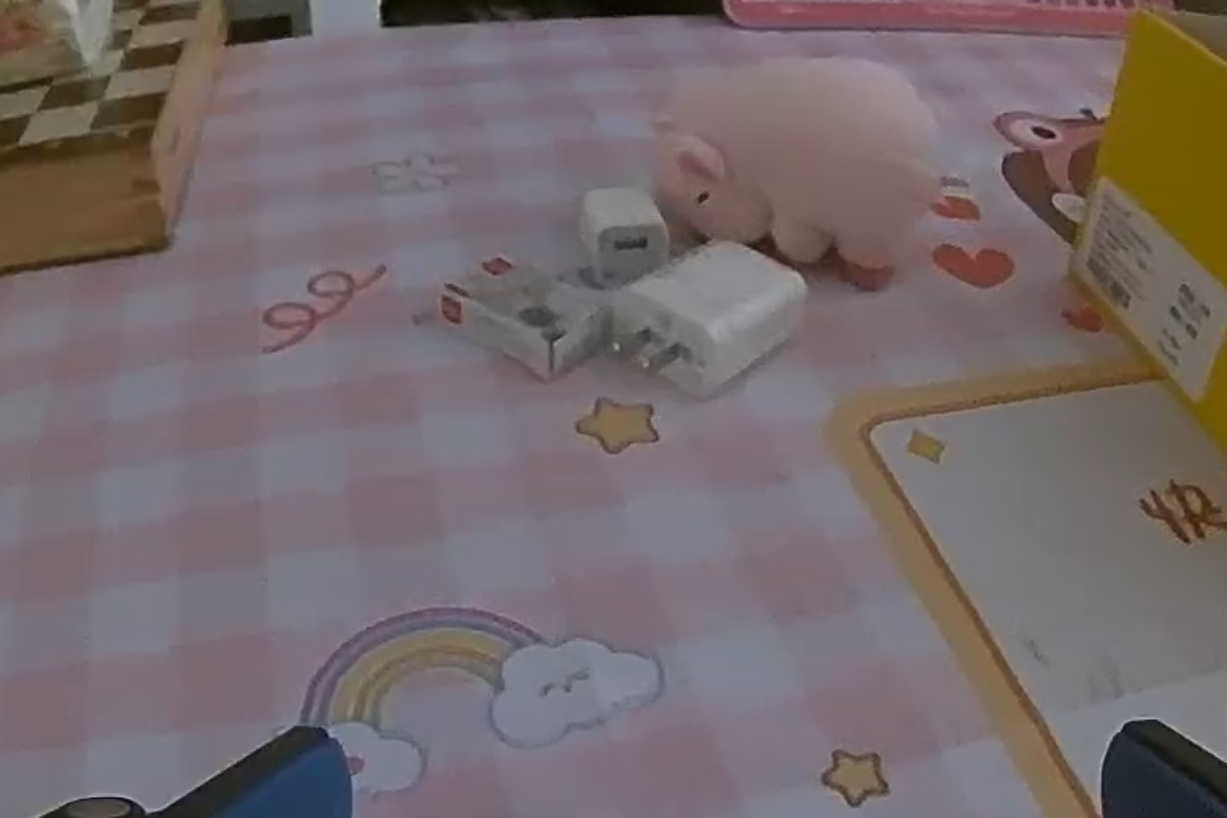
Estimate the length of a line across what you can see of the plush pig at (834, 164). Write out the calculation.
Physical size ≈ 10.8 cm
Edge pixels: (660, 114), (938, 194)
Size in the image = sqrt((938 - 660)^2 + (194 - 114)^2) = 289 px
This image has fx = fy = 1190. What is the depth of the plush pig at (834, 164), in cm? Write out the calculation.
Depth = focal length * physical size / size in the image = 1190 * 10.8 / 289 = 44.5 cm
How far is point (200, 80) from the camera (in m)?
0.511
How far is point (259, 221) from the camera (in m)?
0.453
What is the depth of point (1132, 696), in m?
0.303
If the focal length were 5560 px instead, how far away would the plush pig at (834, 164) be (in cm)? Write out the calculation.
Depth = focal length * physical size / size in the image = 5560 * 10.8 / 289 = 207.8 cm
